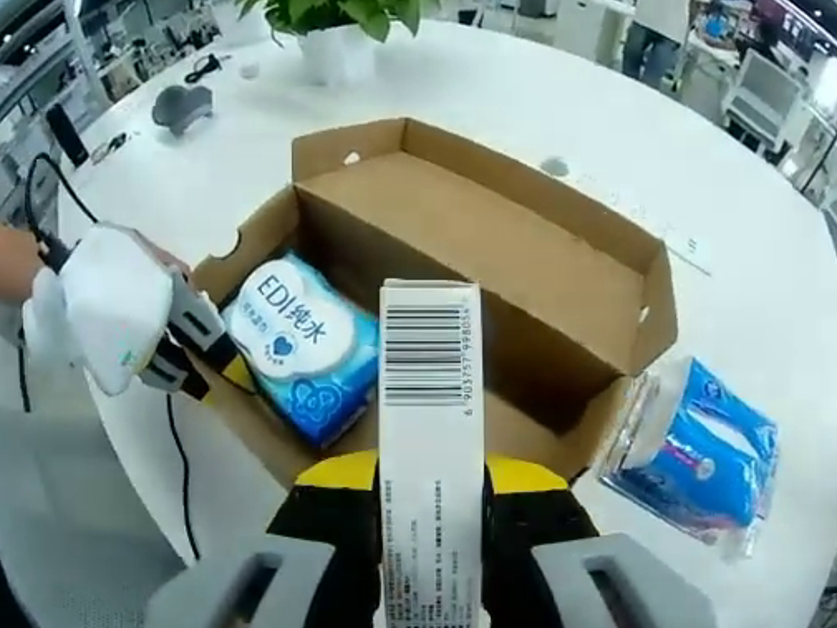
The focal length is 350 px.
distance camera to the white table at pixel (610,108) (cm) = 52
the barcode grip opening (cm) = 2
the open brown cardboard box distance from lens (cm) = 26
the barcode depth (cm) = 10
